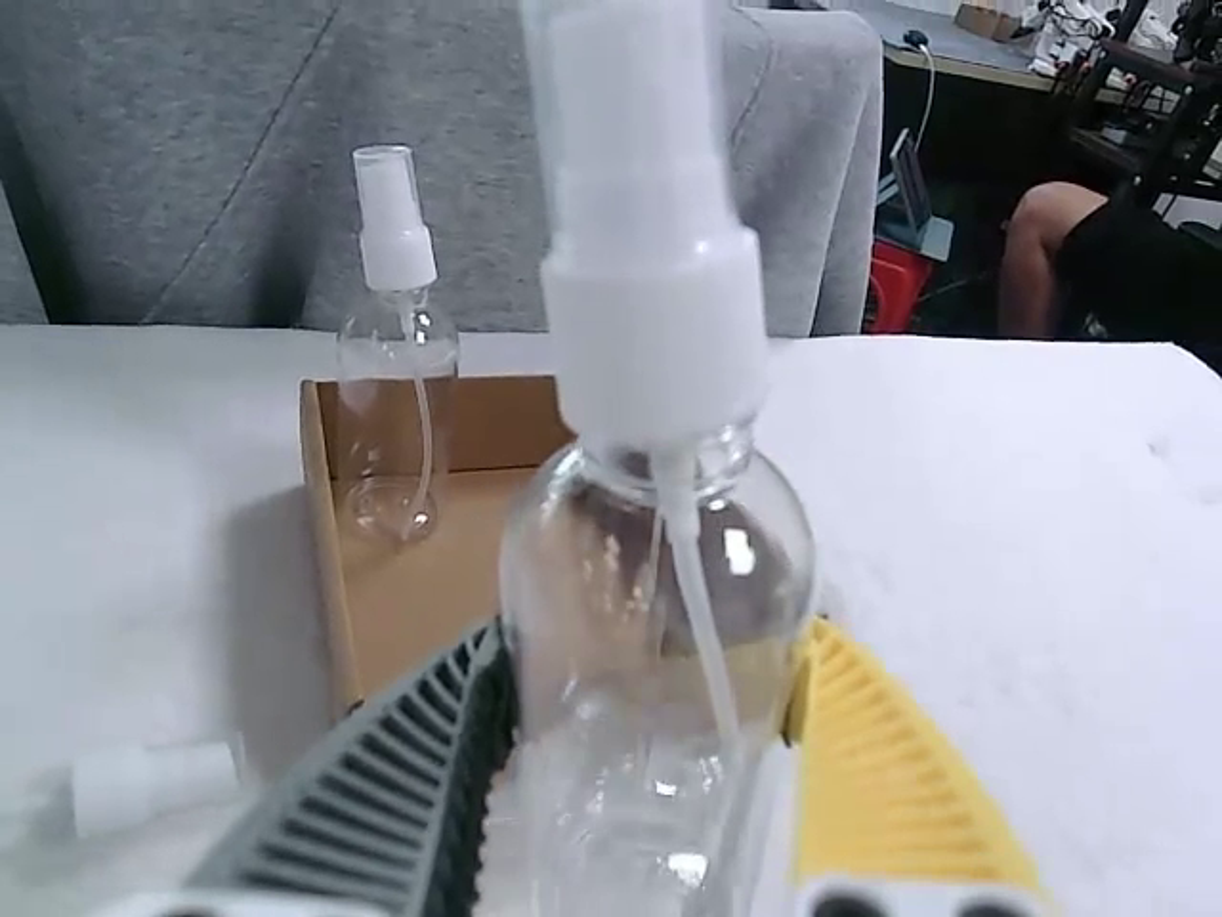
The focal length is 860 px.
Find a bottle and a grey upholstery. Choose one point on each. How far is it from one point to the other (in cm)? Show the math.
Bottle: at (375, 354), depth ≈ 33.2 cm
Grey upholstery: at (180, 134), depth ≈ 45.0 cm
Gap in the image plane ≈ 18.6 cm
Depth gap = 45.0 - 33.2 = 11.8 cm
Distance = √(gap in the image plane² + depth gap²) = √(18.6² + 11.8²) = 22.0 cm
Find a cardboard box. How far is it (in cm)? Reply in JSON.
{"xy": [401, 602], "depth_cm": 34.7}
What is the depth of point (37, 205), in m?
0.469
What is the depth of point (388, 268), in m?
0.315
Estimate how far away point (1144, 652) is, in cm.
39.7
